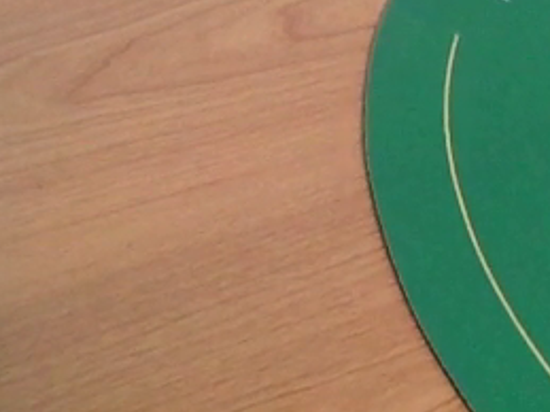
1. Say the depth of the spot at pixel 457,381. Round it.
About 30 cm.
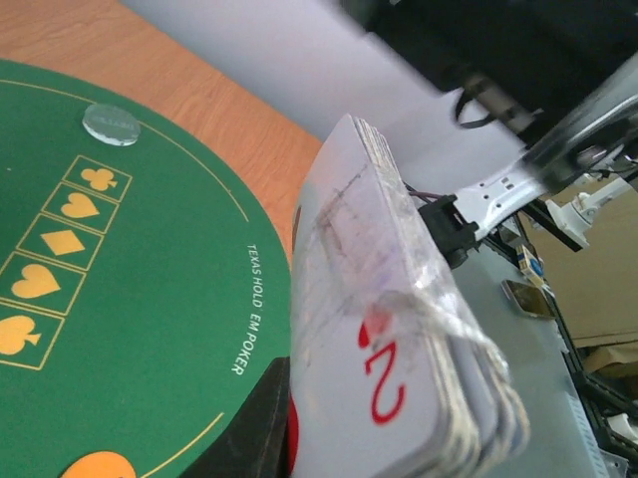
2. Say the depth of the spot at pixel 183,165. Round it.
About 49 cm.
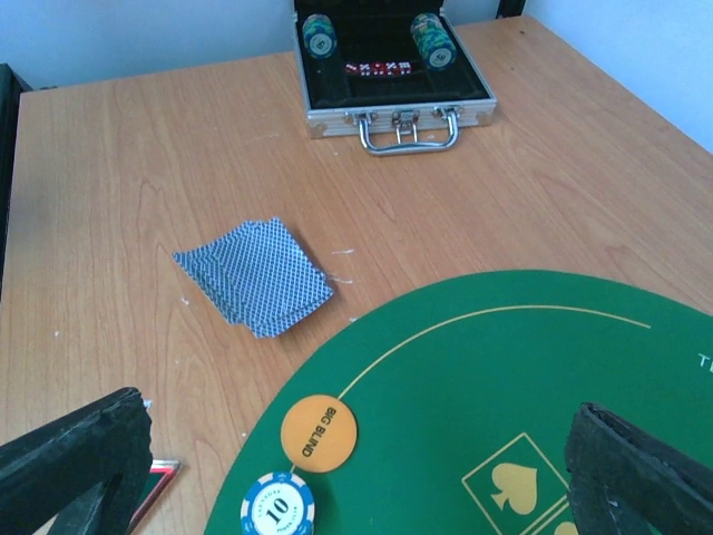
3. Say the depth of the spot at pixel 433,47. Round it.
About 52 cm.
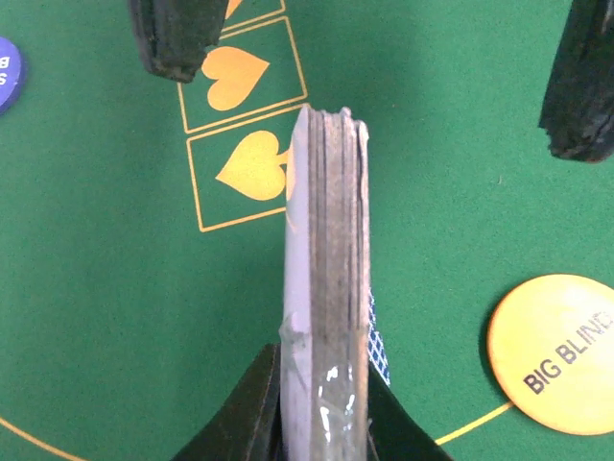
4. Say the depth of the spot at pixel 222,272. Round it.
About 15 cm.
